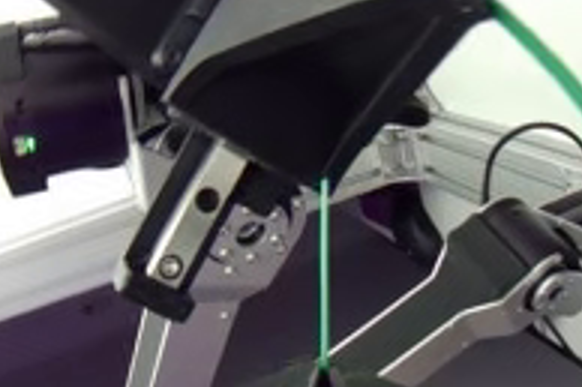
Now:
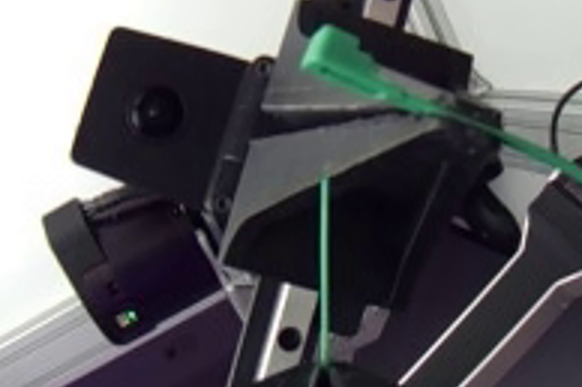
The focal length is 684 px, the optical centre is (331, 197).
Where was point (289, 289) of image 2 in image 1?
moved
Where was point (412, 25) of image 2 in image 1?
hidden
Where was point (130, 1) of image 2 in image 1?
out of view
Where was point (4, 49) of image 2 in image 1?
out of view
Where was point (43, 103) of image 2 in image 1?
out of view
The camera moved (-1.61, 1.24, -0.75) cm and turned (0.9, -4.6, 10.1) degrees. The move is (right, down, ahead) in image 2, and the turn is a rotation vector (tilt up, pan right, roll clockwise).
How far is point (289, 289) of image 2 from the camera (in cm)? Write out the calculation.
Same point in image 1: it moved, so can't triangulate
Depth by eye ≈ 17.2 cm
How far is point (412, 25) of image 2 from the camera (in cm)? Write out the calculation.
Same point in image 1: hidden, so can't triangulate
Depth by eye ≈ 80.0 cm
